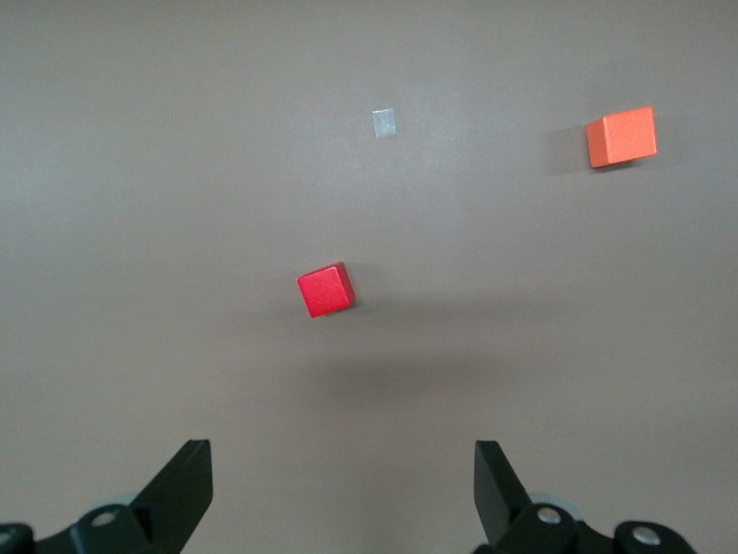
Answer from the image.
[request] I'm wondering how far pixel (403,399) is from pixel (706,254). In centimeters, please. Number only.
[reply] 39.3
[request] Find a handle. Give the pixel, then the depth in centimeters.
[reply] No handle visible.
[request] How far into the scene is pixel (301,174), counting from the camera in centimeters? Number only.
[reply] 53.0
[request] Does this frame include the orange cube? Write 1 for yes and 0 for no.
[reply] 1
